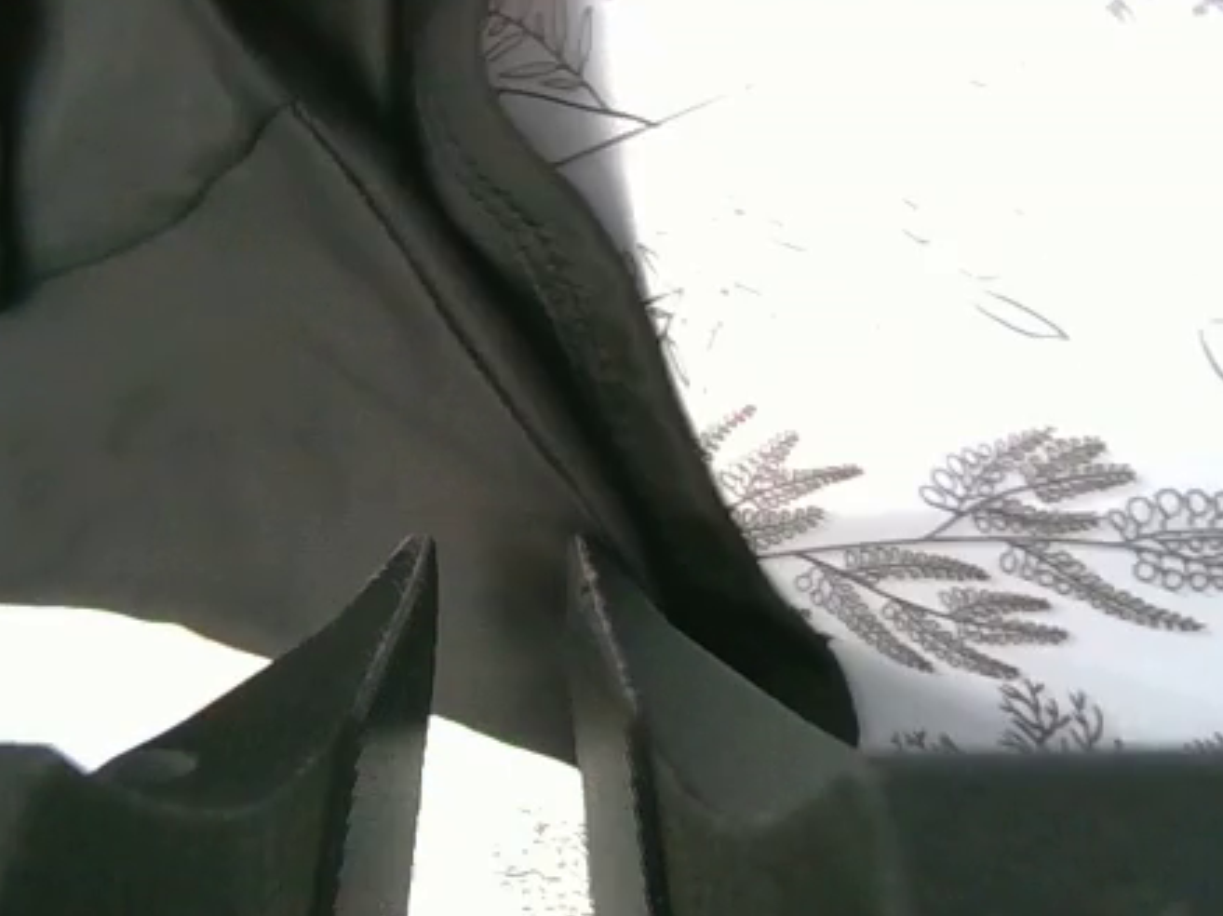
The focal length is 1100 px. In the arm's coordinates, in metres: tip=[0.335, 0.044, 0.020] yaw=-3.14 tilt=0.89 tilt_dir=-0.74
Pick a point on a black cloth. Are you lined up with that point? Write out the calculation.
Black cloth: at (124, 266)
Where the gripper would land, going straight down: (532, 546)
Offset right in the image ≈ -0.097 m
Offset up in the image ≈ 0.027 m
Image right, in the arm's axes = (cos(yaw), sin(yaw)) = (cos(-3.14), sin(-3.14)) = (-1.000, -0.002)
Image up, in the arm's axes = (-sin(yaw), cos(yaw)) = (0.002, -1.000)
Move = offset right * image right + offset up * image up = -0.097 * (-1.000, -0.002) + 0.027 * (0.002, -1.000) = (0.097, -0.027) m
New position = tip + move = (0.335, 0.044) + (0.097, -0.027) = (0.432, 0.017) m
Length of the move = sqrt(0.097^2 + (-0.027)^2) = 0.101 m
Lined up (within 0.02 m)? 0.101 >= 0.02, so no
